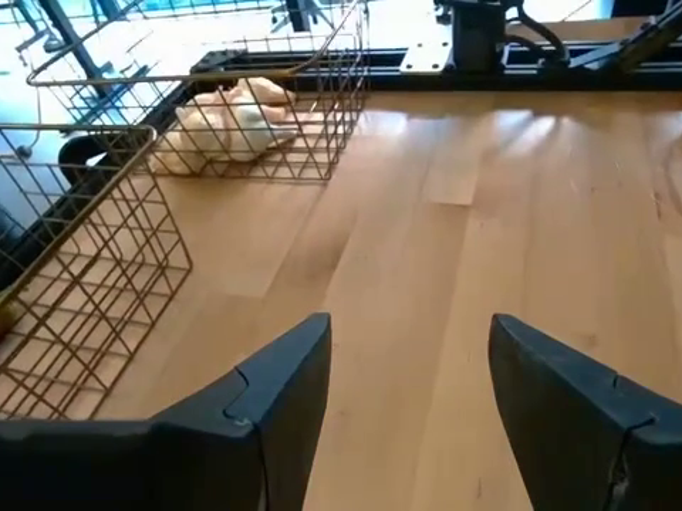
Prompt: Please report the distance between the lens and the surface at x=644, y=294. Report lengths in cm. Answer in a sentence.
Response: In this image, the depth of the surface at x=644, y=294 is roughly 29.2 centimetres.

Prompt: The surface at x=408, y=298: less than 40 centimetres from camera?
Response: yes

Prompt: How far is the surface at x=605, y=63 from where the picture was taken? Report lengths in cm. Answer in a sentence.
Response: The surface at x=605, y=63 is at a depth of 44.1 centimetres.

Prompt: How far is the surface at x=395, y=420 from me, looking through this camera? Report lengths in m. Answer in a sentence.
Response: The camera is separated from the surface at x=395, y=420 by 0.270 metres.

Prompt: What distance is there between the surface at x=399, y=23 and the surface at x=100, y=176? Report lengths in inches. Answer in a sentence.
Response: Between the surface at x=399, y=23 and the surface at x=100, y=176, the distance is 17.0 inches.

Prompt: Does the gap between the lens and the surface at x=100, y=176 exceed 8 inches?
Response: yes

